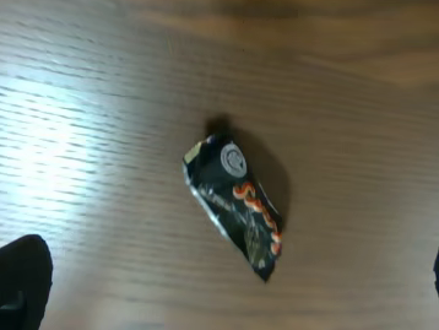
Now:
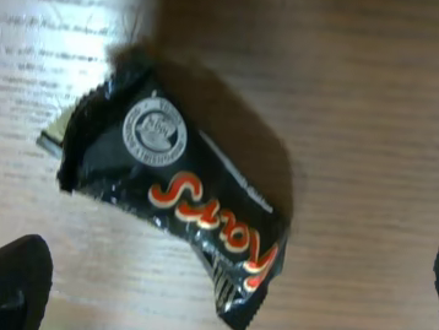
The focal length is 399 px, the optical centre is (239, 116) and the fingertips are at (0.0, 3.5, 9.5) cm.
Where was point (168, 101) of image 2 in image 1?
[237, 146]
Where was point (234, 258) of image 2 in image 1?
[268, 230]
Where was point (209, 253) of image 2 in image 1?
[252, 228]
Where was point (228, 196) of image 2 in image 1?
[262, 199]
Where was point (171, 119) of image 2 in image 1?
[239, 155]
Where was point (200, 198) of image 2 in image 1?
[254, 195]
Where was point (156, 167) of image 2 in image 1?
[236, 177]
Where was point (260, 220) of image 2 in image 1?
[274, 216]
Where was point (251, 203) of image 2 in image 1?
[270, 207]
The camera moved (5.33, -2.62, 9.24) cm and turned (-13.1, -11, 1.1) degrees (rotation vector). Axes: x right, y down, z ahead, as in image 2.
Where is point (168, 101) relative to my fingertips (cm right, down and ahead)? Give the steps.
Match in image 1: (237, 146)
Lens distortion: small
With the camera's turn undone = (237, 146) rotated by (13.1, 11, -1.1) degrees = (315, 53)
Disparity in x = 315 − 168 = 147 px
Pixels from centre = 315 − 239 = 76 px
Depth = (focal length × move right − pixels from centre × move ahead) ÷ disparity = (399 × 5.33 − 76 × 9.24) ÷ 147 = (2126.67 − 702.24) ÷ 147 = 1424.43 ÷ 147 = 9.7 cm
Right of the camera = (x − centre x) × depth ÷ focal length = (168 − 239) × 9.7 ÷ 399 = -1.7 cm
Down from the camera = (y − centre y) × depth ÷ focal length = (101 − 116) × 9.7 ÷ 399 = -0.4 cm
From the fingertips = (right, down, depth) − fingertips = (-1.7, -0.4, 9.7) − (0.0, 3.5, 9.5) = (-1.7, -3.9, 0.2) cm
Between the fingers? no
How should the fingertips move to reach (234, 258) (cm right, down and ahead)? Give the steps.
Match in image 1: (268, 230)
Lens distortion: small
With the camera's turn undone = (268, 230) rotated by (13.1, 11, -1.1) degrees = (346, 136)
Disparity in y = 136 − 258 = -122 px
Pixels from centre = 136 − 116 = 20 px
Depth = (focal length × move down − pixels from centre × move ahead) ÷ disparity = (399 × (-2.62) − 20 × 9.24) ÷ (-122) = (-1045.38 − 184.8) ÷ (-122) = -1230.18 ÷ (-122) = 10.1 cm
Right of the camera = (x − centre x) × depth ÷ focal length = (234 − 239) × 10.1 ÷ 399 = -0.1 cm
Down from the camera = (y − centre y) × depth ÷ focal length = (258 − 116) × 10.1 ÷ 399 = 3.6 cm
From the fingertips = (right, down, depth) − fingertips = (-0.1, 3.6, 10.1) − (0.0, 3.5, 9.5) = (-0.1, 0.1, 0.6) cm
Between the fingers? maybe
